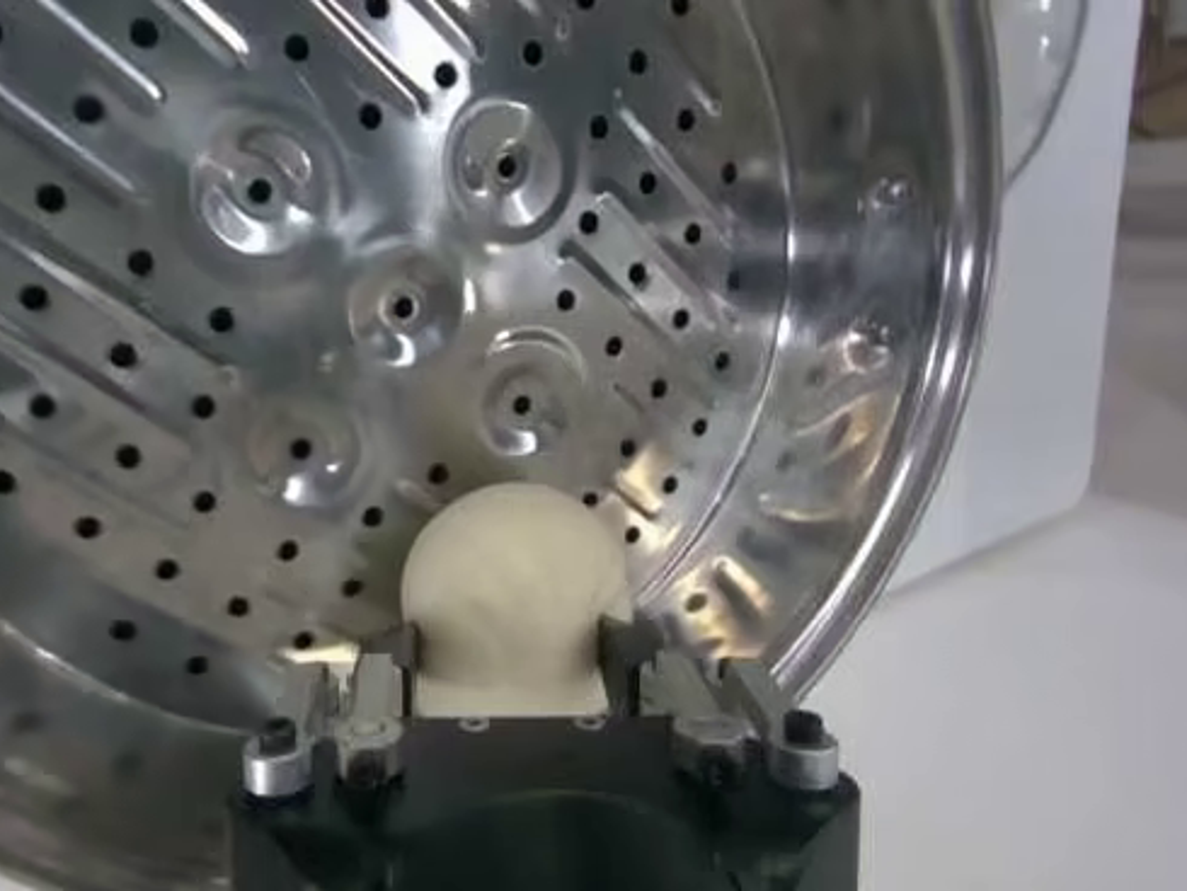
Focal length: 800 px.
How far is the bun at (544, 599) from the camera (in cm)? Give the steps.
Physical span ≈ 6.8 cm
Endpoints: (400, 599), (626, 599)
Span in pixels = 626 − 400 = 226 px
Depth = focal length × physical span ÷ span in pixels = 800 × 6.8 ÷ 226 = 24.1 cm
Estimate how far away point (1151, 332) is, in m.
0.88
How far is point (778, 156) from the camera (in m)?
0.26
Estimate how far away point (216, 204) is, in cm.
20.8
